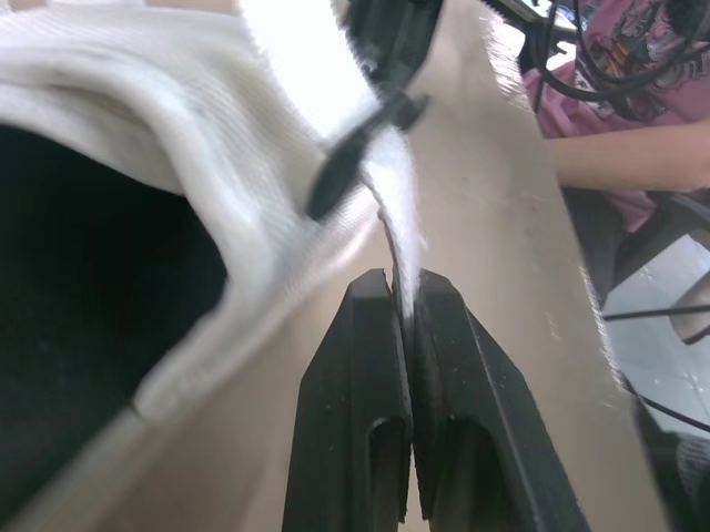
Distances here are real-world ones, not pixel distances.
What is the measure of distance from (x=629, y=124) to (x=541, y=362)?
776 millimetres

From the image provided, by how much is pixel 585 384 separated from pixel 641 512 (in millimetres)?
45

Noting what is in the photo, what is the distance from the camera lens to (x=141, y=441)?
0.104 meters

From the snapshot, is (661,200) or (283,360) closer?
(283,360)

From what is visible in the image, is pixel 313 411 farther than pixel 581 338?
No

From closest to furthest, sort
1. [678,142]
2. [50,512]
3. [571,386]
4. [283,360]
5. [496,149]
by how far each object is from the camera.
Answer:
[50,512]
[283,360]
[571,386]
[496,149]
[678,142]

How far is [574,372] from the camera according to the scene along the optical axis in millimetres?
175

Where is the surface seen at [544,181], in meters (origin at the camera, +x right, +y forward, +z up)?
(0.114, 0.267, 0.049)

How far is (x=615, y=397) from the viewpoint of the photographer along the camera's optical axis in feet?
0.577

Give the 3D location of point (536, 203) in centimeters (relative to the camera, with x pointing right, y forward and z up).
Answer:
(10.1, 24.7, 3.3)

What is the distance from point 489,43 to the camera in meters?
0.377

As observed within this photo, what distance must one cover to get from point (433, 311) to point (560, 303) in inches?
5.93

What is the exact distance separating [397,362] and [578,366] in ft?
0.476

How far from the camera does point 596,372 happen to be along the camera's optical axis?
0.181 meters

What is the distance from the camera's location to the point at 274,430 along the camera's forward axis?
0.117 meters

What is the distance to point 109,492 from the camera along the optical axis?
3.84 inches

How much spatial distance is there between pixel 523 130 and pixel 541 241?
0.109 m

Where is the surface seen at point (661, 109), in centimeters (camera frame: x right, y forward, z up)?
(51.0, 73.2, 25.5)

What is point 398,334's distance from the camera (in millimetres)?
69

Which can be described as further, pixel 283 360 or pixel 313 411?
pixel 283 360

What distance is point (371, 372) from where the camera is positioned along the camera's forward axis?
0.063 meters

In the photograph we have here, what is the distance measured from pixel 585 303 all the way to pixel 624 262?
28.19 inches

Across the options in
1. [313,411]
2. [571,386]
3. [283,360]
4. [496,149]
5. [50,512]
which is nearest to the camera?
[313,411]
